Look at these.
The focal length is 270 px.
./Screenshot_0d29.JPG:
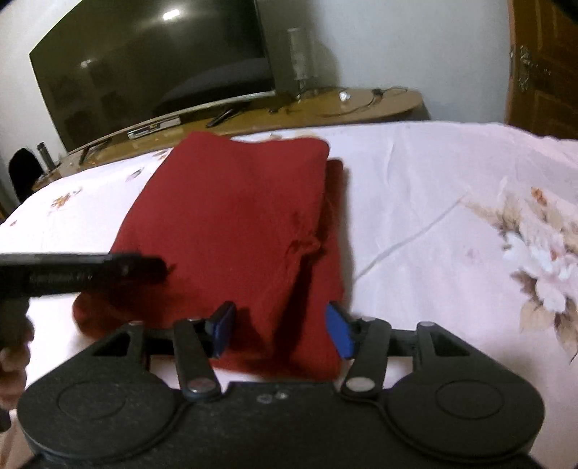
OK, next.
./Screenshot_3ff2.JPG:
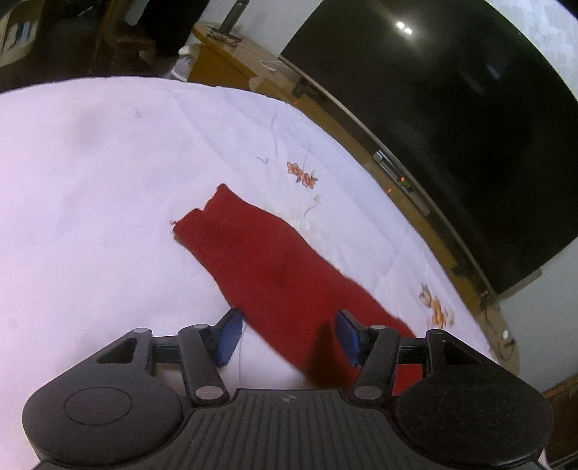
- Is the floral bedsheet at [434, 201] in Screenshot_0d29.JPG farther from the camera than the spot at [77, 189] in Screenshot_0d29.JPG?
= No.
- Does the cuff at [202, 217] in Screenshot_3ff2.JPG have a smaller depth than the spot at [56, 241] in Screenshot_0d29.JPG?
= Yes.
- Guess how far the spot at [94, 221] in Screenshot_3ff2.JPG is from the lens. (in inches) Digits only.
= 4.7
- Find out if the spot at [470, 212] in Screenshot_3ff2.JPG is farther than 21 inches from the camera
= Yes.
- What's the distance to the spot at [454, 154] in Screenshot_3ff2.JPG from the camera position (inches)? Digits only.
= 26.5
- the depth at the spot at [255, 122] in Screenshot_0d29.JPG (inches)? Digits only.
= 29.1
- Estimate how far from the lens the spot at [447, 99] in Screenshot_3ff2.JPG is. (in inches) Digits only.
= 24.3
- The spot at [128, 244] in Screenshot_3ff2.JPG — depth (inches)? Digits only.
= 5.0
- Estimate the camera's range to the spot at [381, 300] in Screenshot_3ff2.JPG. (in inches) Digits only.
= 9.3
